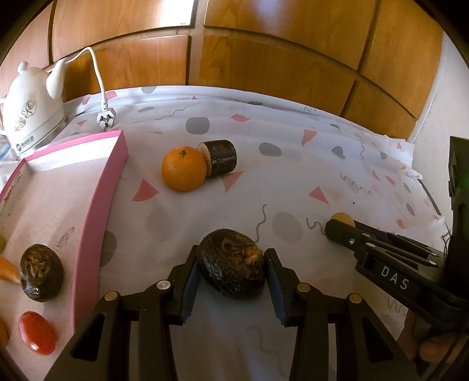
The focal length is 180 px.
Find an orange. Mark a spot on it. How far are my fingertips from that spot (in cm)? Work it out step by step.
Where the fingertips would meet: pixel (232, 251), depth ≈ 13.1 cm
Orange: pixel (184, 167), depth ≈ 13.8 cm
Forward = object depth - fingertip depth = 13.8 - 13.1 = 0.7 cm
Right of the fingertips ≈ -3.8 cm
Down from the fingertips ≈ -6.4 cm
Distance = √(forward² + right² + down²) = √(0.7² + (-3.8)² + (-6.4)²) = 7.5 cm
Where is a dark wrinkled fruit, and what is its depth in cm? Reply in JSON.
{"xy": [230, 261], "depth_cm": 9.3}
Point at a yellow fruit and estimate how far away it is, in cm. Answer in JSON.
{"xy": [341, 216], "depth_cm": 15.2}
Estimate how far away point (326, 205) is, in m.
0.180
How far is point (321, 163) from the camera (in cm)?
23.0
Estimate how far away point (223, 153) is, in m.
0.157
